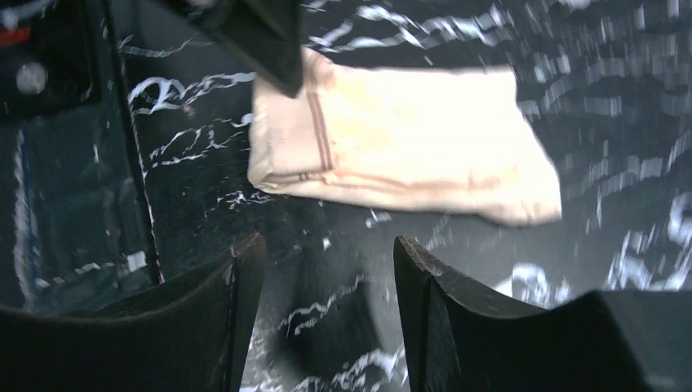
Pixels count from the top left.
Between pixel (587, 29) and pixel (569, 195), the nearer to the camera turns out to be pixel (569, 195).
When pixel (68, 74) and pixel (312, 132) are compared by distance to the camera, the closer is pixel (312, 132).
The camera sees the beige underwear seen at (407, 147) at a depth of 8.6 inches.
